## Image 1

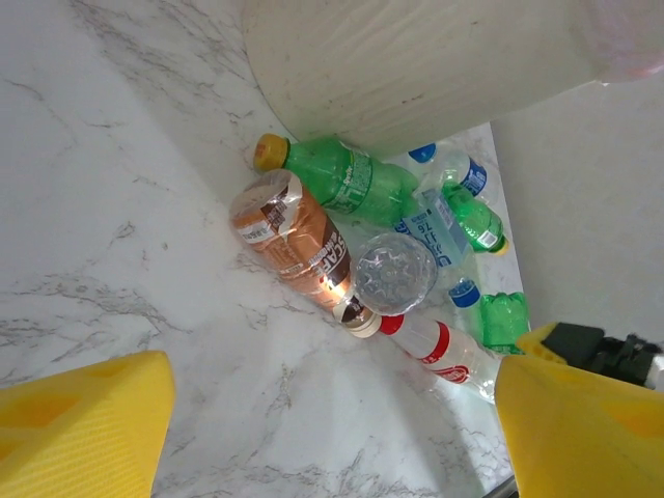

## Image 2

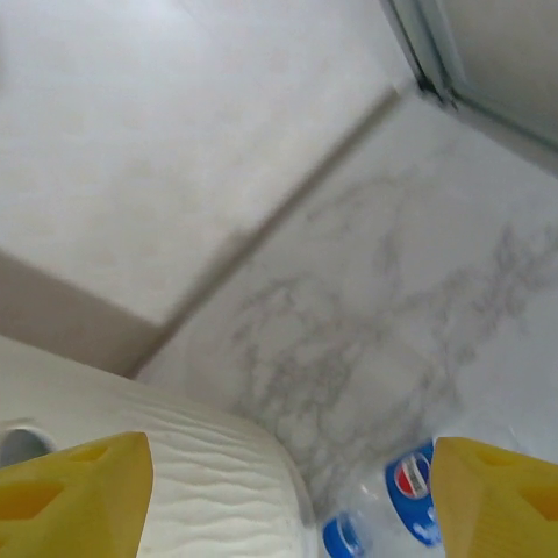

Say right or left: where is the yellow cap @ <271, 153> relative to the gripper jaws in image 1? left
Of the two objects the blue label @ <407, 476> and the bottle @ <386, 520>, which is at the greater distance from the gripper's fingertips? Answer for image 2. the bottle
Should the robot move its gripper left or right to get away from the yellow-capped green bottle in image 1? left
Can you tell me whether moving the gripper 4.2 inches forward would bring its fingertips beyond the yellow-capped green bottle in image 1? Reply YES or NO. NO
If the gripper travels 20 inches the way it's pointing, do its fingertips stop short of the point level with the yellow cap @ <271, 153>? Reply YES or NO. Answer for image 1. NO
